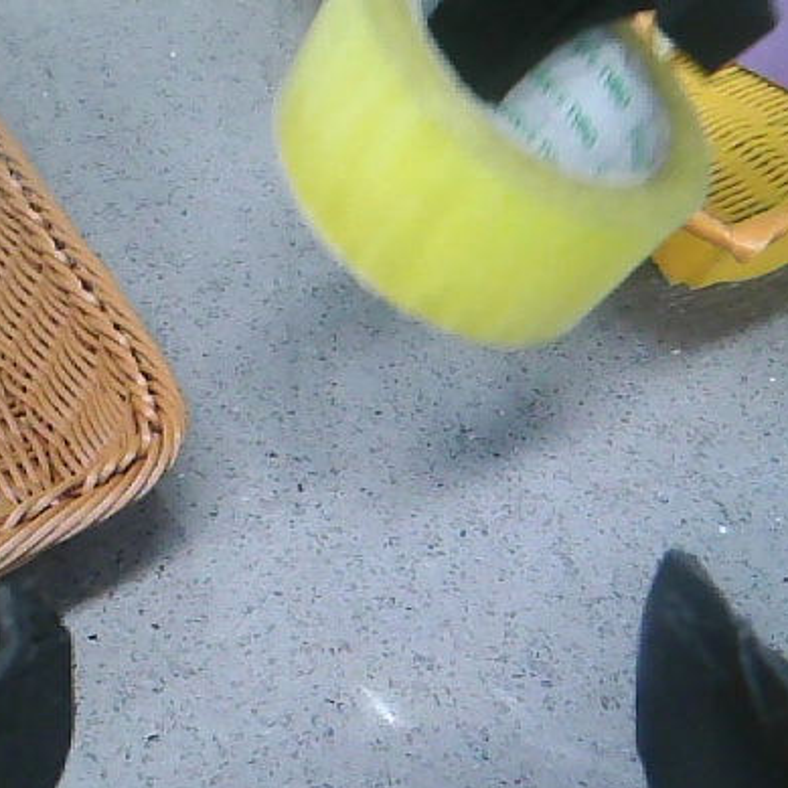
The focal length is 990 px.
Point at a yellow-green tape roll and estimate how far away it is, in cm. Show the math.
Pixel: (497, 248)
Endpoints: (277, 133), (681, 222)
Apparent size = √((681 − 277)² + (222 − 133)²) = 414 px
True size ≈ 10.5 cm
Distance from the camera = focal length × true size / apparent size = 990 × 10.5 / 414 = 25.1 cm
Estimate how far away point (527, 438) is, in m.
0.385
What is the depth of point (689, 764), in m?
0.098
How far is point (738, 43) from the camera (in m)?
0.224
